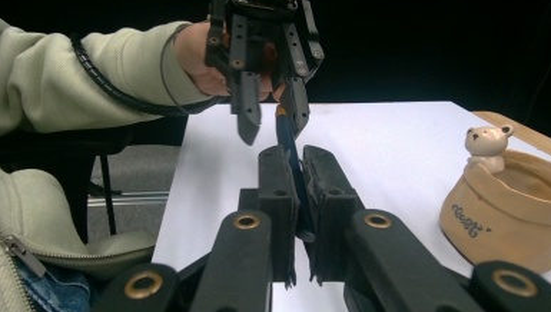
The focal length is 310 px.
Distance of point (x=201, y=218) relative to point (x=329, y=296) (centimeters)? 13 centimeters
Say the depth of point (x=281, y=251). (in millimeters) 80 millimeters
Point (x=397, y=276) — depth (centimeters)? 5 centimeters
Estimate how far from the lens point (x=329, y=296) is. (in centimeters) 23 centimeters
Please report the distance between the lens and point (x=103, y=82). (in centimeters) 33 centimeters
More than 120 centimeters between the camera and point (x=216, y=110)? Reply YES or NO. NO
